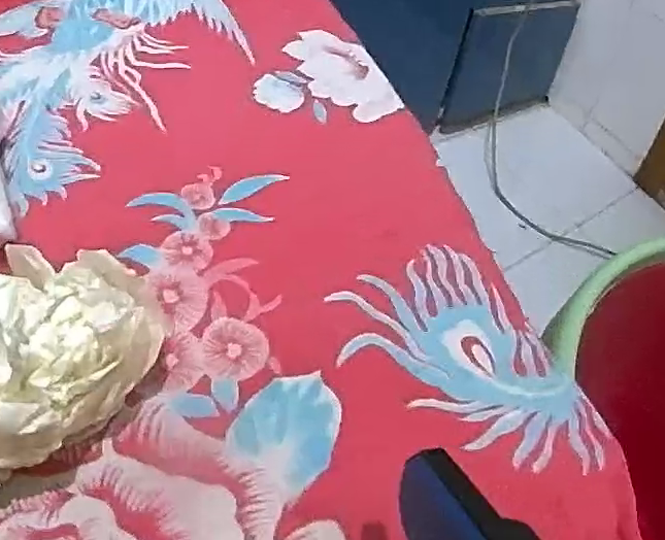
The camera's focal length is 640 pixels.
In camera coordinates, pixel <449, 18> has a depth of 100.1 centimetres.
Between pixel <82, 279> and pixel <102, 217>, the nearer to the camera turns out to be pixel <82, 279>.
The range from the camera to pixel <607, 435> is 18.4 centimetres.
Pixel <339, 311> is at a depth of 19.5 centimetres.
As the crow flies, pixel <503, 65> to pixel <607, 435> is 113.6 centimetres.
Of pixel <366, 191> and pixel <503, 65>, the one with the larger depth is pixel <503, 65>.
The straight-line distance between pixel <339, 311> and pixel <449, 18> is 93.6 centimetres.
